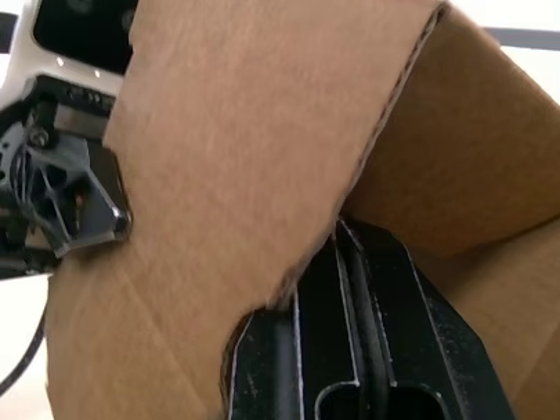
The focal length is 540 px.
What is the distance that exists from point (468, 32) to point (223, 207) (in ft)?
0.134

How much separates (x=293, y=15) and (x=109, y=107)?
11.3 cm

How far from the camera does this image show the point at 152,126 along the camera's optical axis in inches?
4.33

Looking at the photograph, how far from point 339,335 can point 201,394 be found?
22mm

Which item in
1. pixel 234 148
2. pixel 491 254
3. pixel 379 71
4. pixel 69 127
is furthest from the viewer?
pixel 69 127

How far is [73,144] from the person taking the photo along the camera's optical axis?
13.6cm

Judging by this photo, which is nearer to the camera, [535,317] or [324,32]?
[324,32]

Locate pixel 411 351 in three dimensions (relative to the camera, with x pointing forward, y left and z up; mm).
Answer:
(62, -15, -16)

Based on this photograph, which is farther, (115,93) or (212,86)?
(115,93)

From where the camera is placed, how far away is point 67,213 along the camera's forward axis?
0.121 meters

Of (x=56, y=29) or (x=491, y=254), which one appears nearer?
(x=491, y=254)

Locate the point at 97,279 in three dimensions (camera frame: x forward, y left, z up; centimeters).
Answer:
(11.5, 3.8, -1.5)

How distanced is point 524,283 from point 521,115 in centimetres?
4.2

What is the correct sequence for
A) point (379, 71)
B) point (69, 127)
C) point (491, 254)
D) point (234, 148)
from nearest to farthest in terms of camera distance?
1. point (379, 71)
2. point (234, 148)
3. point (491, 254)
4. point (69, 127)

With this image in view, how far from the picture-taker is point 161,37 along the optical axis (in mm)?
118

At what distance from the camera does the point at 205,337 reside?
0.248 feet

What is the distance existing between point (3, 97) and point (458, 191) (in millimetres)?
145

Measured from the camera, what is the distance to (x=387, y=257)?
7.8 centimetres

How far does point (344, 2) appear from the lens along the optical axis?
0.220 ft

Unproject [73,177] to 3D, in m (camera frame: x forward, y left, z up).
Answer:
(0.121, 0.046, 0.007)

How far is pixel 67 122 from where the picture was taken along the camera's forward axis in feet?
0.528

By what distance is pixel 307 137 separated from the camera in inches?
2.66
